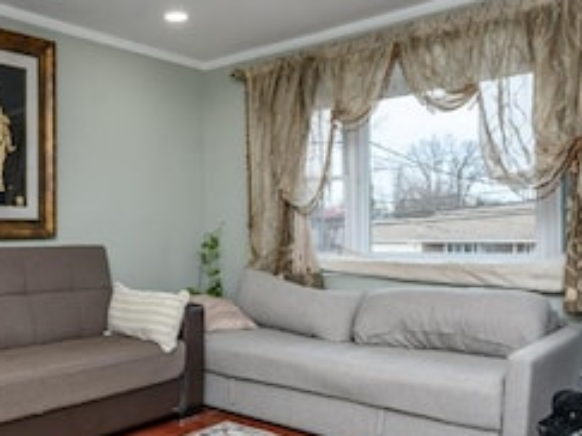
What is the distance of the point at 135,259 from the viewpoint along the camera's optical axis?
4.35 metres

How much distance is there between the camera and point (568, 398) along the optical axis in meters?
2.06

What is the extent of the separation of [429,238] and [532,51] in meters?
1.18

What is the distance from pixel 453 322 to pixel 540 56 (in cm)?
144

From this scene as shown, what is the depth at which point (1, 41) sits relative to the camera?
3.44 metres

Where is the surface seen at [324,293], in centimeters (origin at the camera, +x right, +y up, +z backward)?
(17, -47, -393)

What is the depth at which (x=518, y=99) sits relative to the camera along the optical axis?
3652mm

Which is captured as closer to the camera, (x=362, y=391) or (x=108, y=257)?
(x=362, y=391)

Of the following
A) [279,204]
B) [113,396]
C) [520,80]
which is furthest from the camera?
[279,204]

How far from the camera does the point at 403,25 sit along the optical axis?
4040 millimetres

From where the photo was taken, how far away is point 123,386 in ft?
10.0

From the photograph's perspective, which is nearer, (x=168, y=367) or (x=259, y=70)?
(x=168, y=367)

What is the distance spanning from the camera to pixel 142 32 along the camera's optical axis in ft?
13.6

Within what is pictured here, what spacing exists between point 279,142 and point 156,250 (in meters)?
1.20

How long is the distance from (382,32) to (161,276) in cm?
227

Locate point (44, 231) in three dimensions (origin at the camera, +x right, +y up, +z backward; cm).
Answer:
(-157, -8, -368)

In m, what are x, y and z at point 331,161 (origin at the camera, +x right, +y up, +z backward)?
(0.23, 0.38, -4.34)

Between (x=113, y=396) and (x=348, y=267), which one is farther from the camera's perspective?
(x=348, y=267)

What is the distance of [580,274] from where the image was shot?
3.41m

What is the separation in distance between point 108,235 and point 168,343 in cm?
113

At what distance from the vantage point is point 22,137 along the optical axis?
3.56 meters

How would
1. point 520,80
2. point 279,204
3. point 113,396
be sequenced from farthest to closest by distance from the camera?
point 279,204 → point 520,80 → point 113,396

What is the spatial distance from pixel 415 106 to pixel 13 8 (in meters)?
2.55
